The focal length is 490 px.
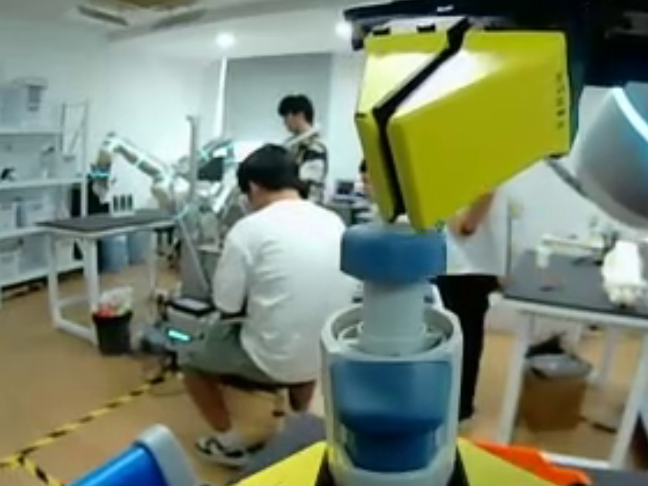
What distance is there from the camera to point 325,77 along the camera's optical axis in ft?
18.892

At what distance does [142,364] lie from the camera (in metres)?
2.741

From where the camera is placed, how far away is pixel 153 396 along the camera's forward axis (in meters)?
2.376

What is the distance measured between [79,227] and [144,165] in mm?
679

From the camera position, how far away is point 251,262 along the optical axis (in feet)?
4.878

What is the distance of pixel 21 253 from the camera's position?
3.927 metres

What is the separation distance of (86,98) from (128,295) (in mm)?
2927

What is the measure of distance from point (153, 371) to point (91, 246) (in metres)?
0.919

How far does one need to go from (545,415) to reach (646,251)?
2838 mm

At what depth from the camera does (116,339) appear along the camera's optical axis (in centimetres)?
280.1

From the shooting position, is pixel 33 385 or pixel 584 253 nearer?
pixel 33 385

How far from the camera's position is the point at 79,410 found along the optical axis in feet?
7.004

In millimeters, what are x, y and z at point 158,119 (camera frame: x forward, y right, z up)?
(5748, -2079, 1531)

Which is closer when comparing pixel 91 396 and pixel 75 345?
pixel 91 396

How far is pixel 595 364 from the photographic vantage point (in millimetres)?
2857

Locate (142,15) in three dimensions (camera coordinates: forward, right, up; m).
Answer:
(4.313, -1.870, 2.264)

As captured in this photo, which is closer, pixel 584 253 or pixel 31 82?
pixel 584 253

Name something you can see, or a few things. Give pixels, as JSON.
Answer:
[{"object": "pipette", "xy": [387, 380]}]
